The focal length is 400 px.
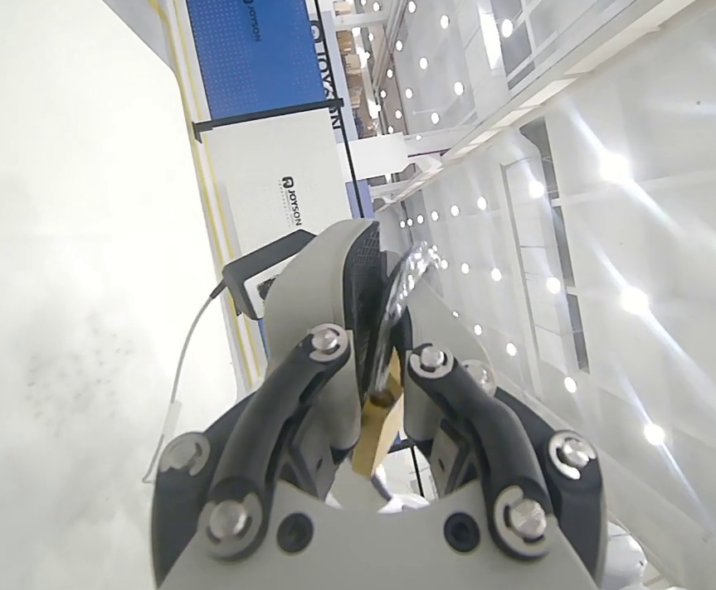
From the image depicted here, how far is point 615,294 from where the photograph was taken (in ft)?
13.98

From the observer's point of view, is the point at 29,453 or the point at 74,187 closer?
the point at 29,453

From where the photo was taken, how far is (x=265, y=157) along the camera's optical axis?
319.8 centimetres

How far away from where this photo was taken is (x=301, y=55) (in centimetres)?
310.1

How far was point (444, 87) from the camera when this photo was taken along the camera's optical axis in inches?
211.84

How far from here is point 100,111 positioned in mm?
403

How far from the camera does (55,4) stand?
0.34 metres

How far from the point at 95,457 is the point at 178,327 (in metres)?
0.22

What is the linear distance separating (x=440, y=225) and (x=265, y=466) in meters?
6.81

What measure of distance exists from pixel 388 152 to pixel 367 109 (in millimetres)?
1173

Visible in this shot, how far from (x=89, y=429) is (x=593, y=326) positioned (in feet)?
17.25

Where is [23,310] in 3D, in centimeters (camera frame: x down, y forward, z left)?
(1.1, 27.6, 22.6)

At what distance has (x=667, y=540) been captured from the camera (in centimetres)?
438.0

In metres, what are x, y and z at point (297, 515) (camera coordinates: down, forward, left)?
(0.035, 0.066, 0.010)

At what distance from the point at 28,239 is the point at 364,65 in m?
6.41

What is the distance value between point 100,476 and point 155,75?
1.728 feet

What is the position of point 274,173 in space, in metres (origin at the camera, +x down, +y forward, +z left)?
(-0.990, 3.212, 0.684)

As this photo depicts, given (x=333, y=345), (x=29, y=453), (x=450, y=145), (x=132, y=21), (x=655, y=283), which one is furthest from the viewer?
(x=450, y=145)

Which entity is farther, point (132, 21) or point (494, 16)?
point (494, 16)

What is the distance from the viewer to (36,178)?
0.987 feet

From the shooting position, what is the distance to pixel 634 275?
4.03 m

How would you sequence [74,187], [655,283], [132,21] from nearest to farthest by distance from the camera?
[74,187], [132,21], [655,283]

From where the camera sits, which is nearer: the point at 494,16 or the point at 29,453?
the point at 29,453
